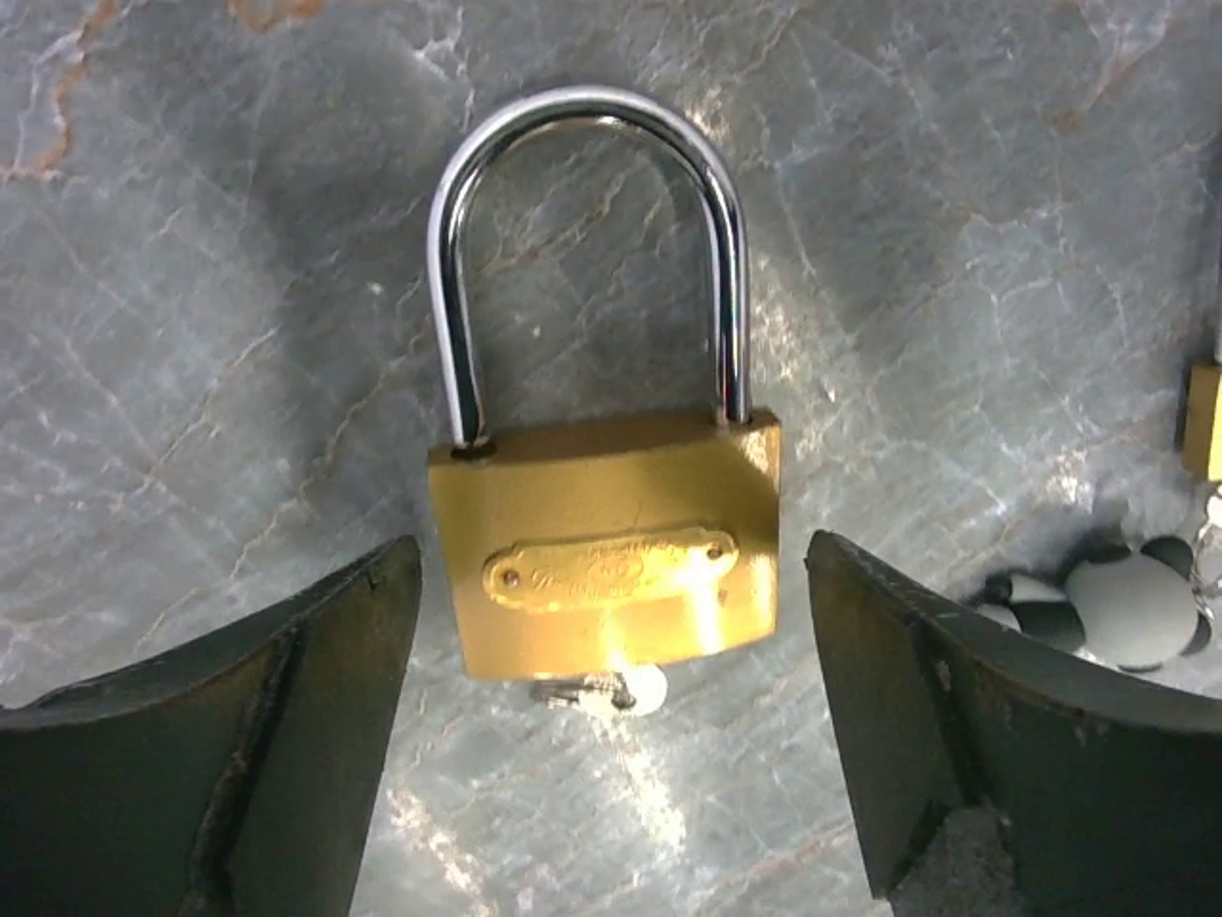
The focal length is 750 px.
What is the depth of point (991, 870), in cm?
7.7
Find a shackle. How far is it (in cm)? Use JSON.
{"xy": [600, 106], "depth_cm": 12.3}
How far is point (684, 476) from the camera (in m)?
0.14
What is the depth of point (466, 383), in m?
0.14
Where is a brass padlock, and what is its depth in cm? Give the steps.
Position in the image: (608, 545)
Edges: (602, 88), (607, 671)
Size in the image = sqrt((607 - 602)^2 + (671 - 88)^2) = 583 px
Physical size: about 10.9 cm
Depth = focal length * physical size / size in the image = 750 * 10.9 / 583 = 14.0 cm
